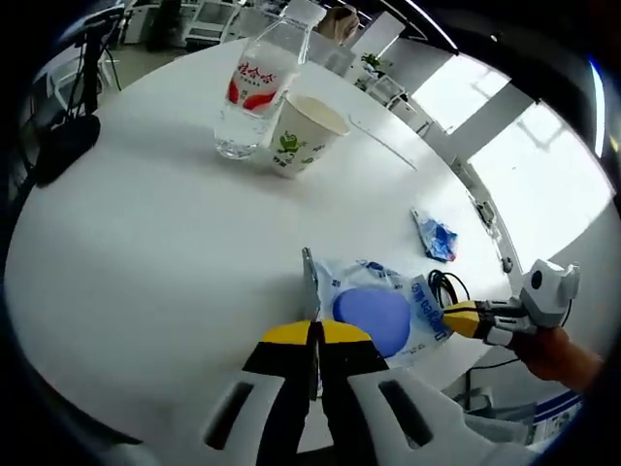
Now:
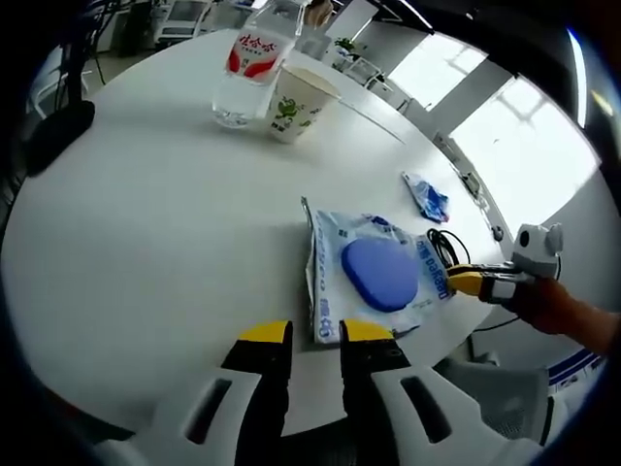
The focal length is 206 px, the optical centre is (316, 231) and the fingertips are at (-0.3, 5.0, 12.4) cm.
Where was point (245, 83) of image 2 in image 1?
[245, 115]
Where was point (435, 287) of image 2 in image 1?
[430, 328]
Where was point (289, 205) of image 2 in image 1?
[284, 250]
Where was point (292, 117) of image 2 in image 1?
[294, 154]
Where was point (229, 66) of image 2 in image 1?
[229, 96]
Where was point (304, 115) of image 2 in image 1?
[306, 152]
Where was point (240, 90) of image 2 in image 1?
[239, 122]
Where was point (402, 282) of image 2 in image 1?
[393, 328]
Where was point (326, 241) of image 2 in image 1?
[320, 291]
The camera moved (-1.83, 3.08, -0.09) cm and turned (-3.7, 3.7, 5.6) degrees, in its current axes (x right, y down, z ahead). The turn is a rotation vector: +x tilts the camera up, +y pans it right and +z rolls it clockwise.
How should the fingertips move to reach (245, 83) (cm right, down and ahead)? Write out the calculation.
Match in image 1: (245, 115)
Lens distortion: too large to triangulate
Depth by eye: about 14.6 cm
Right of the camera: about -6.6 cm
Down from the camera: about -13.8 cm
Offset = (right, down, depth) - fingertips = (-6.6, -13.8, 14.6) - (-0.3, 5.0, 12.4) = (-6.3, -18.8, 2.2) cm
Between the fingers? no
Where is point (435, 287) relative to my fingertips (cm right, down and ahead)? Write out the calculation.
Match in image 1: (430, 328)
Lens distortion: too large to triangulate
Depth by eye: about 22.1 cm
Right of the camera: about 14.9 cm
Down from the camera: about 7.1 cm
Offset = (right, down, depth) - fingertips = (14.9, 7.1, 22.1) - (-0.3, 5.0, 12.4) = (15.2, 2.1, 9.7) cm
Between the fingers? no
